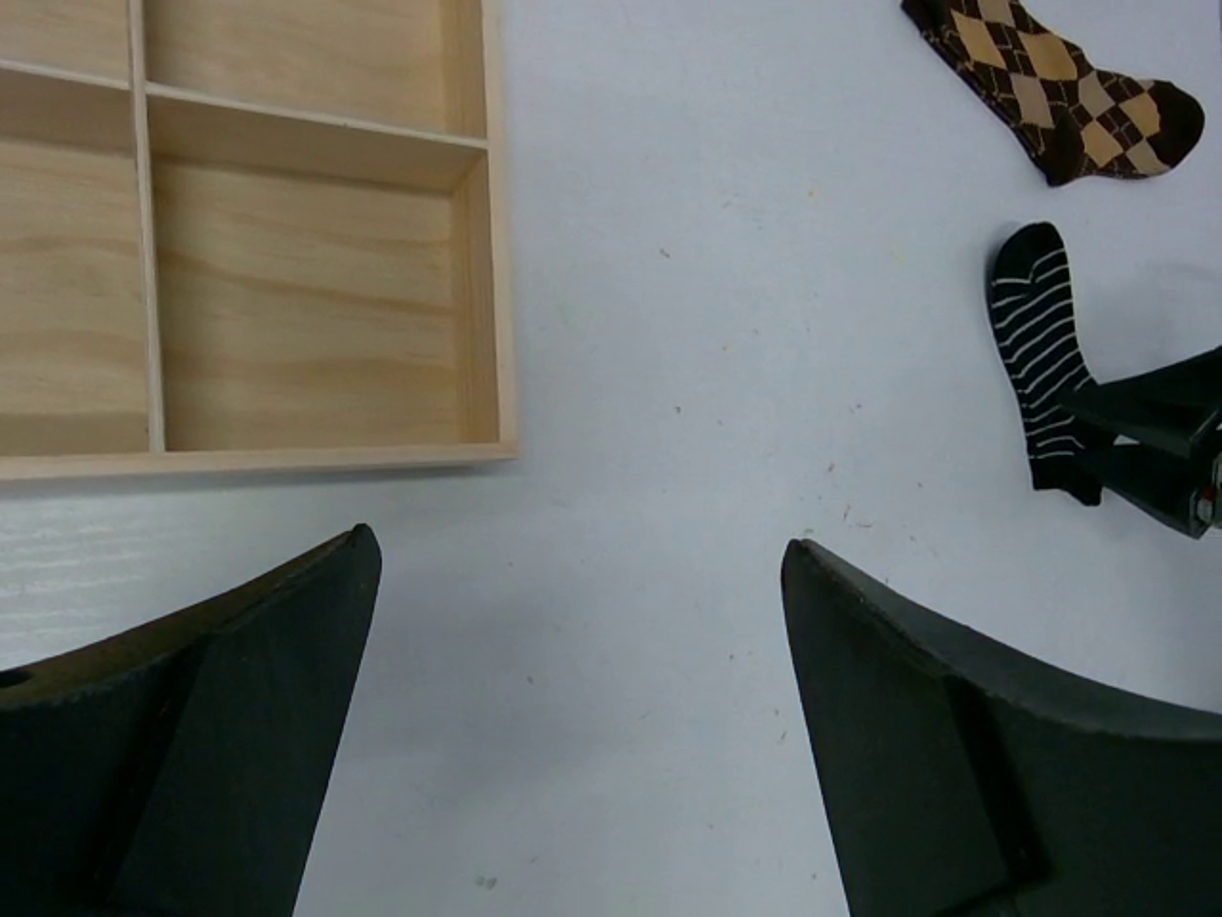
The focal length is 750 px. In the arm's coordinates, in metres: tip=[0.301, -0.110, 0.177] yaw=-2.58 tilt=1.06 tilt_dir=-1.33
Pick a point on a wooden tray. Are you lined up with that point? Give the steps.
Wooden tray: at (256, 253)
Spot straight below the gripper: (386, 539)
Offset right in the image ≈ -0.053 m
Offset up in the image ≈ 0.103 m
Image right, in the arm's axes = (cos(yaw), sin(yaw)) = (cos(-2.58), sin(-2.58)) = (-0.846, -0.533)
Image up, in the arm's axes = (-sin(yaw), cos(yaw)) = (0.533, -0.846)
Move = offset right × image right + offset up × image up = -0.053 × (-0.846, -0.533) + 0.103 × (0.533, -0.846) = (0.100, -0.059) m
Goal = tip + move = (0.301, -0.110) + (0.100, -0.059) = (0.401, -0.169) m
Length of the move = √(0.100² + (-0.059)²) = 0.116 m
Lined up (within 0.02 m)? 0.116 ≥ 0.02, so no
